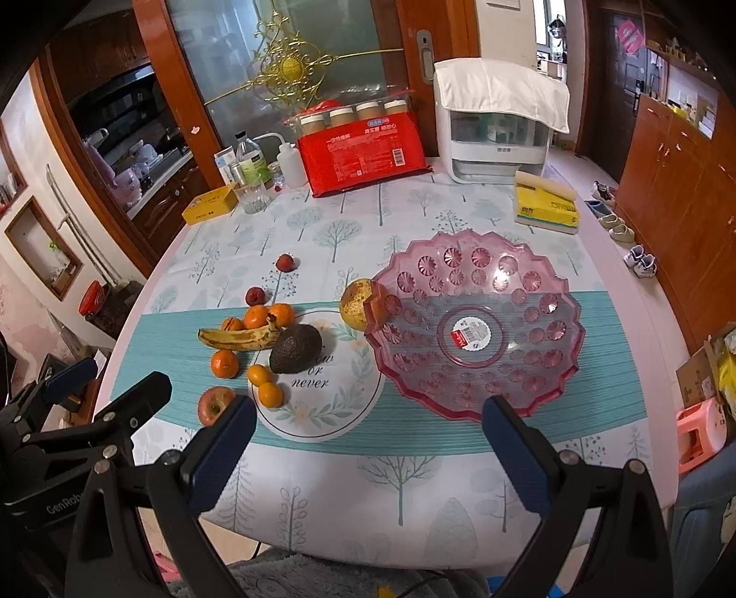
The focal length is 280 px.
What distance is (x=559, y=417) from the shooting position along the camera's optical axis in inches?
10.95

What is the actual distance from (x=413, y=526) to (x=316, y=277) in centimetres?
40.7

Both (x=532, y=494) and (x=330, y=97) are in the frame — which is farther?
(x=330, y=97)

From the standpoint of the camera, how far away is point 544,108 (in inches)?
14.45

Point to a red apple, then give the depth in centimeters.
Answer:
[215,404], 31.3 centimeters

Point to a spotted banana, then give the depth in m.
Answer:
(239, 338), 0.387 m

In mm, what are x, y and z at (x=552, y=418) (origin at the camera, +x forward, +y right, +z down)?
(280, 229, 128)

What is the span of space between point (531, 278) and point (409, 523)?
13.93 inches

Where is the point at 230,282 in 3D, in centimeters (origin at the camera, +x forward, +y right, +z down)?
(51.8, -28.1, -6.8)

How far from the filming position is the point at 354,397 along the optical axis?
1.140 feet

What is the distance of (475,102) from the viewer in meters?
0.393

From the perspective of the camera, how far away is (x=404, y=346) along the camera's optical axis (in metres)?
0.340

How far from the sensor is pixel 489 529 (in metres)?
0.224

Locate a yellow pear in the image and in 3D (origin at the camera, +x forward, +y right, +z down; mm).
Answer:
(357, 304), at (363, -15, -16)

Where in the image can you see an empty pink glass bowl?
(474,327)

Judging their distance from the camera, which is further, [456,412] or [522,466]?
[456,412]

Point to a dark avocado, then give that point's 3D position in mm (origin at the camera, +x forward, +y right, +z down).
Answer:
(296, 347), at (349, -93, 40)

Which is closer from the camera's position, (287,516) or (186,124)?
(287,516)

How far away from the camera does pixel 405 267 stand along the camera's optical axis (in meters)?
0.383

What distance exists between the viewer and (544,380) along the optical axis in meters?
0.264

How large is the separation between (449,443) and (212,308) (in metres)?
0.470

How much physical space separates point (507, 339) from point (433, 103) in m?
0.623
